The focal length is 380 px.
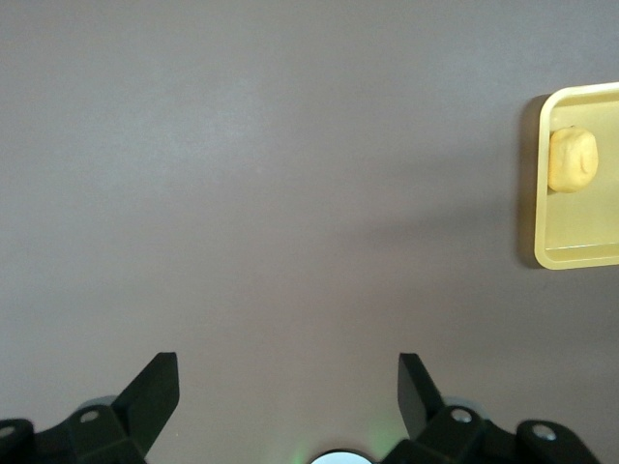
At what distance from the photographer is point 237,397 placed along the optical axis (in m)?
0.644

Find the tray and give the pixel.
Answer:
(580, 227)

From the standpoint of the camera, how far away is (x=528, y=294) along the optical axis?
0.586 metres

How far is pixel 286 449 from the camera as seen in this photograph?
667 millimetres

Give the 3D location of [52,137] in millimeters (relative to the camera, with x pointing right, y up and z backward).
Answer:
(-385, 146, -551)

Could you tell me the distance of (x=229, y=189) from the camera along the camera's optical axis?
56.4 centimetres

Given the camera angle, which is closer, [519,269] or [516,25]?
[516,25]

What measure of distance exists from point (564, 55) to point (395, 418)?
24.07 inches

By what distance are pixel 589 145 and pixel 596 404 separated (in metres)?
0.438

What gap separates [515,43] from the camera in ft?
1.657

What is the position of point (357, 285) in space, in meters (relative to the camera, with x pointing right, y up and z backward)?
(0.071, -0.078, -0.592)

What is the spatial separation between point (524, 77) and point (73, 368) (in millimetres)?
847

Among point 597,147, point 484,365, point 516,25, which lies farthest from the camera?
point 484,365

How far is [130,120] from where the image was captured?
54.3 cm

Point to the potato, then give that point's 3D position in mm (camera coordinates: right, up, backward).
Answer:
[573, 159], at (350, 103, -499)

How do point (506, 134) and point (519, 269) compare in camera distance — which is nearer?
point (506, 134)

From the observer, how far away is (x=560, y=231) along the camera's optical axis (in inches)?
22.24

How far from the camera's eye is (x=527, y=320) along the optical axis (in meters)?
0.596

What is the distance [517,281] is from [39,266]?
2.503 feet
